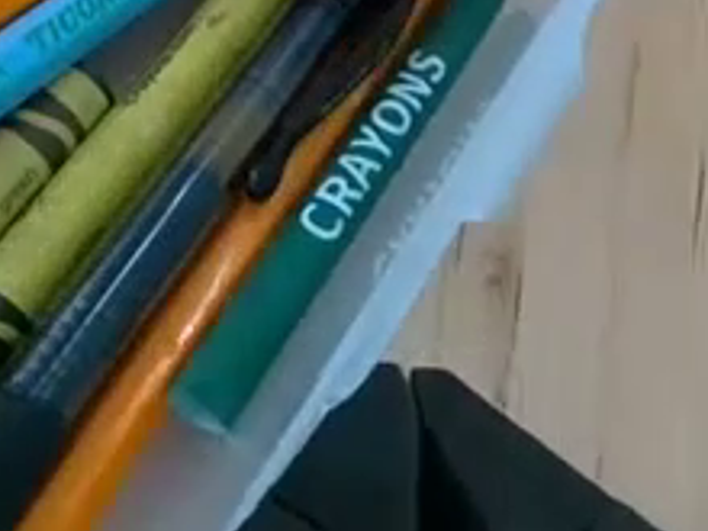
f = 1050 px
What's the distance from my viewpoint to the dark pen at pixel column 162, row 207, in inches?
4.8 in
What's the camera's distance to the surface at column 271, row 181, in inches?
5.0 in
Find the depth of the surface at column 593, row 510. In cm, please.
7.4 cm
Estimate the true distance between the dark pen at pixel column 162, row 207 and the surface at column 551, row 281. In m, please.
0.057 m
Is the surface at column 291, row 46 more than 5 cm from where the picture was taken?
yep
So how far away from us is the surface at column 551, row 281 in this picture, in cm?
14.7 cm
